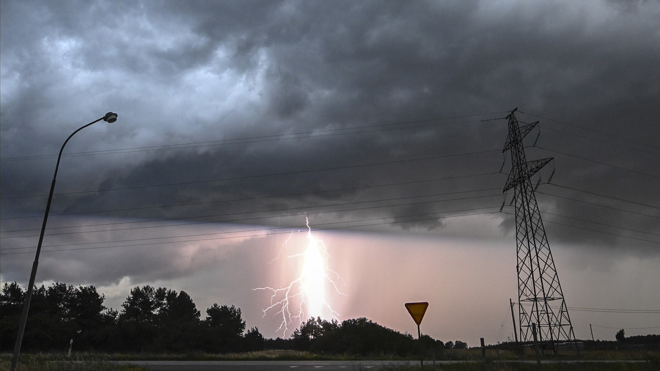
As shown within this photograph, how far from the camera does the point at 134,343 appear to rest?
6400 centimetres

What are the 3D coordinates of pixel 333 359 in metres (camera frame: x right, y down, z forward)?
(0.28, 13.35, 33.84)

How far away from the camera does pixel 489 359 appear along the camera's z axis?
24.8m

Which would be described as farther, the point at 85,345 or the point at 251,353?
the point at 85,345

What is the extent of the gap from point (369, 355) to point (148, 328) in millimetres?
38176

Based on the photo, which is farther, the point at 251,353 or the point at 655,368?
the point at 251,353

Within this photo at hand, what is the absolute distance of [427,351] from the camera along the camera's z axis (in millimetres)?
42594

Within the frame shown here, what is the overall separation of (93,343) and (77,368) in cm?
5271

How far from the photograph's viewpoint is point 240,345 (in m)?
67.9

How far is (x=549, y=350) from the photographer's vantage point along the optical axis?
39.4m

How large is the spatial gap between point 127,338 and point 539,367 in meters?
63.9

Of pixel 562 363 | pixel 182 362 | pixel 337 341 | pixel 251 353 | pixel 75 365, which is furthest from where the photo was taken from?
pixel 337 341

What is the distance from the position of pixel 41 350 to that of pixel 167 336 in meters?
15.8

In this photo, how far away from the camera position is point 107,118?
21156 mm

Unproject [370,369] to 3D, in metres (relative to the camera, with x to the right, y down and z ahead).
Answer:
(2.05, 9.23, 22.20)

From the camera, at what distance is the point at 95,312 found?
233 feet

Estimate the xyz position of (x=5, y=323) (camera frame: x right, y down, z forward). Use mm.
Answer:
(-43545, 18501, 59250)

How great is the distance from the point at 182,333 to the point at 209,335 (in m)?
3.68

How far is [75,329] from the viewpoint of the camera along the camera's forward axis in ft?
212

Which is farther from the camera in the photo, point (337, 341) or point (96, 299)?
point (96, 299)

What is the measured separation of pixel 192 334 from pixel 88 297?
24.4 m

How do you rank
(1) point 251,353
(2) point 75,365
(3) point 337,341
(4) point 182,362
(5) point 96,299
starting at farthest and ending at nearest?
1. (5) point 96,299
2. (3) point 337,341
3. (1) point 251,353
4. (4) point 182,362
5. (2) point 75,365

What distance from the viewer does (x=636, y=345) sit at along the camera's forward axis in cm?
6656
